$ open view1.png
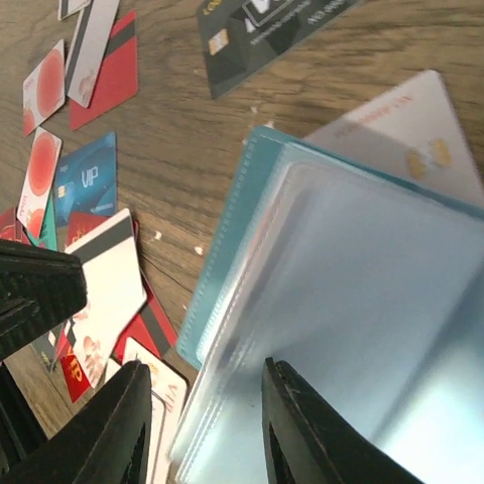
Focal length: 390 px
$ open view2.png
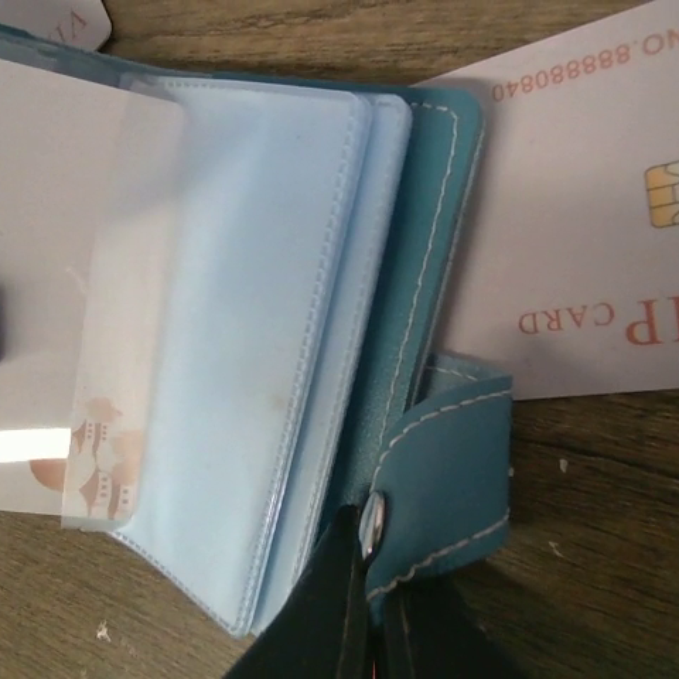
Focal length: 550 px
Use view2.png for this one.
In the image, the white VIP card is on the right.
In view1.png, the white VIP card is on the right.
